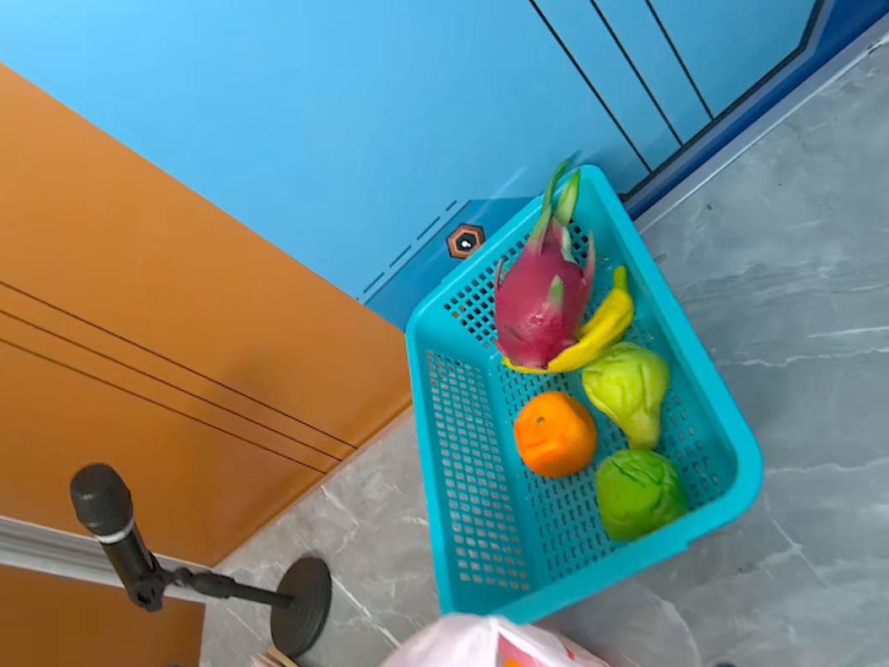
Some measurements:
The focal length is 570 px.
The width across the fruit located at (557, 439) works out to 0.07 meters.
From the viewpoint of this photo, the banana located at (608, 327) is 0.55 meters away.
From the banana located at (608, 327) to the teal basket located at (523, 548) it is 0.21 meters.
